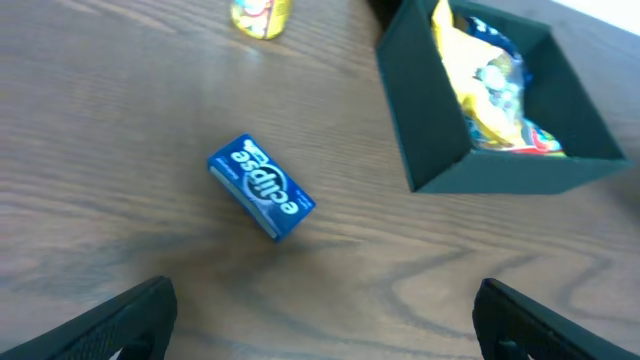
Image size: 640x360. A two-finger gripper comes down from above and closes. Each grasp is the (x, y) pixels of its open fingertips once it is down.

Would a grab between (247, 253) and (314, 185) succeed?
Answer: Yes

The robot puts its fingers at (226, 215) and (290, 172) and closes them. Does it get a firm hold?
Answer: Yes

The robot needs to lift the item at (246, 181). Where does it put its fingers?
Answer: [[217, 224], [293, 161]]

